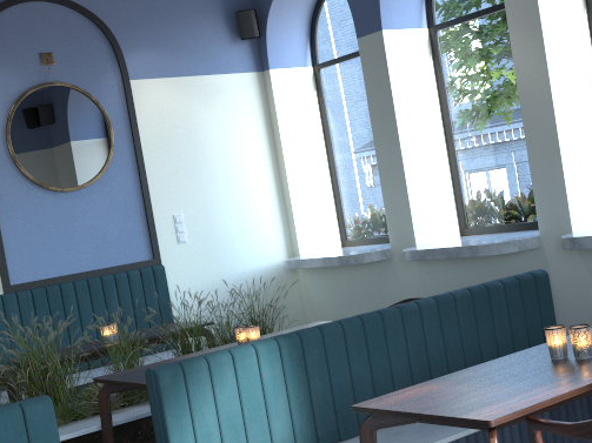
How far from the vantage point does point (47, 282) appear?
8170mm

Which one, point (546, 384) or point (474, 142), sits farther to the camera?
point (474, 142)

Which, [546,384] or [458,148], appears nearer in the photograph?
[546,384]

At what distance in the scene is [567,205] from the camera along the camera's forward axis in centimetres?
671

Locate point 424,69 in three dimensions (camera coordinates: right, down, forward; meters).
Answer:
(1.01, -1.20, 8.20)

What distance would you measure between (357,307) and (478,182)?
5.06ft

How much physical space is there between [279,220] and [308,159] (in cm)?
62

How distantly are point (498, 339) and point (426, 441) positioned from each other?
97 cm

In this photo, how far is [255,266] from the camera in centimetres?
923

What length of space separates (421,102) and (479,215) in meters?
1.00

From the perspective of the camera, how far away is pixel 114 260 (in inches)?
335

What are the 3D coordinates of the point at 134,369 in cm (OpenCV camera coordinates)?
(-84, 78, 554)

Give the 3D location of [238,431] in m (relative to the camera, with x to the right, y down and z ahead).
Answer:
(-0.23, 0.83, 4.13)

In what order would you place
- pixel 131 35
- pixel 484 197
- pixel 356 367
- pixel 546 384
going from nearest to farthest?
1. pixel 546 384
2. pixel 356 367
3. pixel 484 197
4. pixel 131 35

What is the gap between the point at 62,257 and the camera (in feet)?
27.2

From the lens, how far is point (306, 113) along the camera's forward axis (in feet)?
31.2

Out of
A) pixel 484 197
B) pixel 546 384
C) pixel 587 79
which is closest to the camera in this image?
pixel 546 384

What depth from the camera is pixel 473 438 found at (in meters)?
4.27

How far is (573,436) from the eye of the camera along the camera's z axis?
297 cm

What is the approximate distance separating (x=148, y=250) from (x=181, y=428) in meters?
4.77

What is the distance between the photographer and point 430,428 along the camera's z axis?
4373 mm

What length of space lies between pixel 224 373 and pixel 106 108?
4856 mm

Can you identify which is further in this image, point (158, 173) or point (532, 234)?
point (158, 173)
